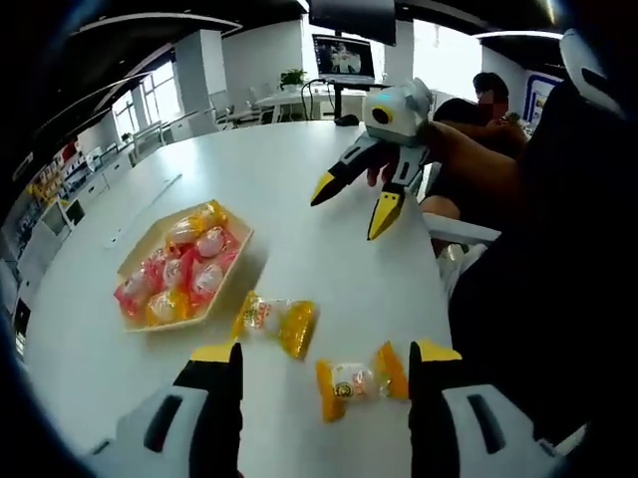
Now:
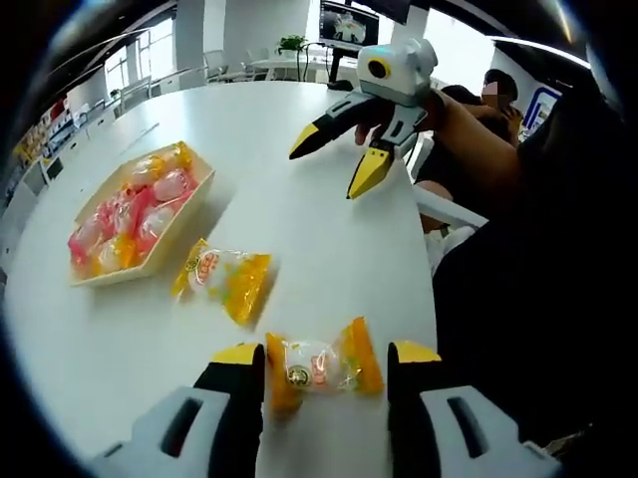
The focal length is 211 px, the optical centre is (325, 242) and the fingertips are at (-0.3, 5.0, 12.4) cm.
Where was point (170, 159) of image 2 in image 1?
[208, 218]
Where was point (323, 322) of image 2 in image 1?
[359, 348]
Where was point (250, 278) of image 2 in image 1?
[298, 321]
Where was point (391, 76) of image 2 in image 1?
[393, 121]
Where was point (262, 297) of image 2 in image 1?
[309, 334]
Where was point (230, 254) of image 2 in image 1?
[279, 302]
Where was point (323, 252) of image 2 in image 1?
[353, 292]
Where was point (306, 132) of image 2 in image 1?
[323, 180]
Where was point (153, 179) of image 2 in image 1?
[194, 238]
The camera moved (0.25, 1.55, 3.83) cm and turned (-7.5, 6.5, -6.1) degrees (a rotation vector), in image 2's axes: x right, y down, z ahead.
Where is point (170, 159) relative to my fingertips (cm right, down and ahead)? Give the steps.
In image 1: (208, 218)
Lens distortion: too large to triangulate
Depth by eye ~ 17.8 cm
Right of the camera ~ -17.7 cm
Down from the camera ~ -9.5 cm
From the fingertips = (right, down, depth) - fingertips = (-17.7, -9.5, 17.8) - (-0.3, 5.0, 12.4) = (-17.4, -14.5, 5.4) cm
Is that point where the fingertips would close? no
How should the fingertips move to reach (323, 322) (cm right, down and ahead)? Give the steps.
In image 1: (359, 348)
Lens distortion: small
Corrected for the turn = (359, 348) rotated by (7.5, -6.5, 6.1) degrees = (324, 316)
Shift in y = 316 - 322 = -6 px, too small to triangulate
Depth by eye ~ 13.6 cm
Right of the camera ~ -0.1 cm
Down from the camera ~ 5.5 cm
From the fingertips = (right, down, depth) - fingertips = (-0.1, 5.5, 13.6) - (-0.3, 5.0, 12.4) = (0.2, 0.5, 1.2) cm
Is that point where the fingertips would close? maybe
